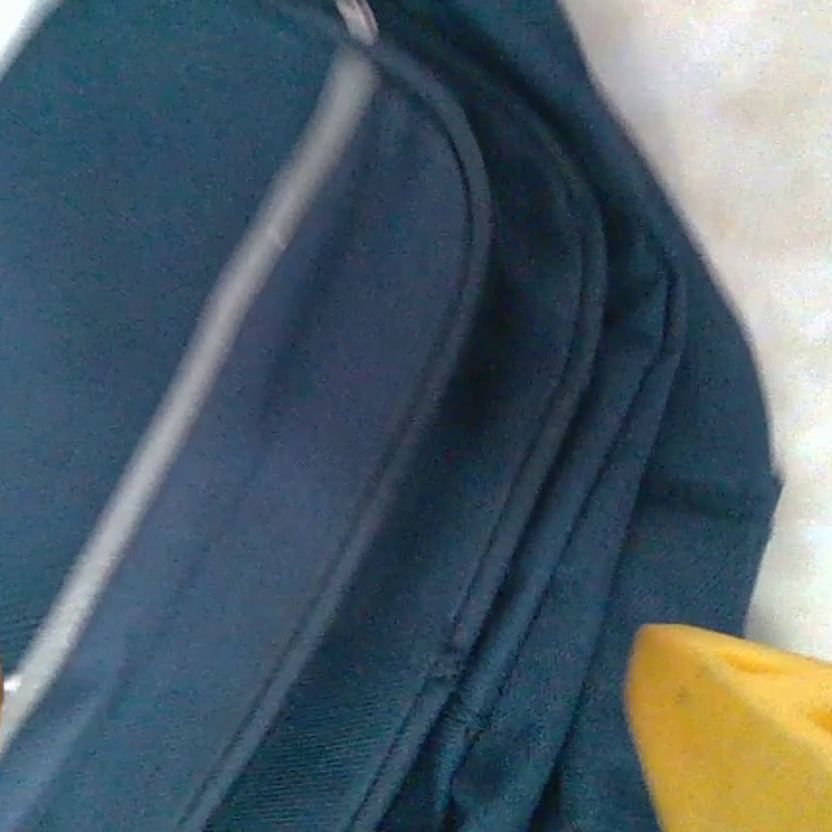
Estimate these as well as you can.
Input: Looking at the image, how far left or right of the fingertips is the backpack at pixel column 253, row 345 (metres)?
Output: 0.013 to the left
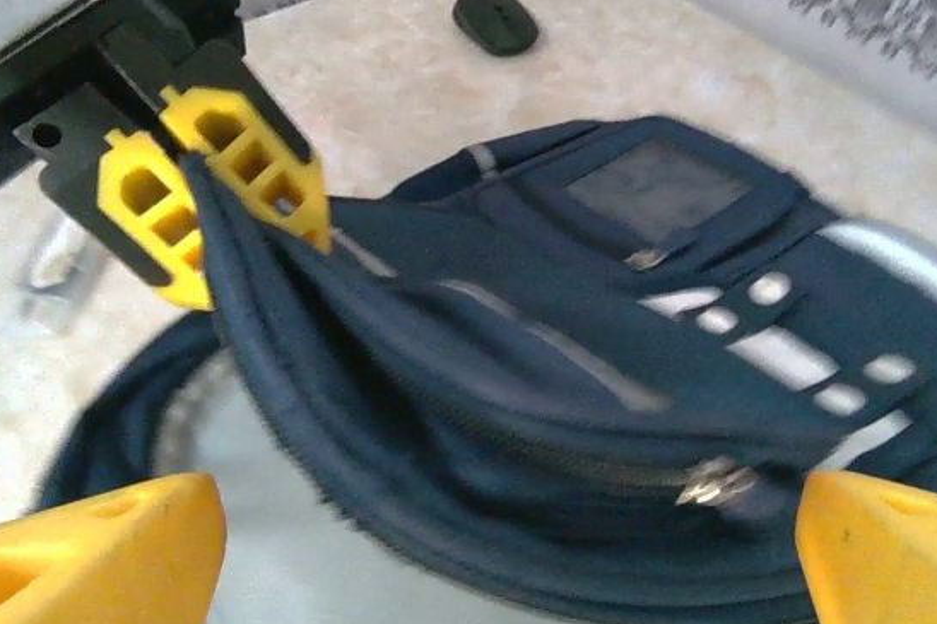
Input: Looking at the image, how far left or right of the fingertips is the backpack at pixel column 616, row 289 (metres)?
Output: 0.051 to the right
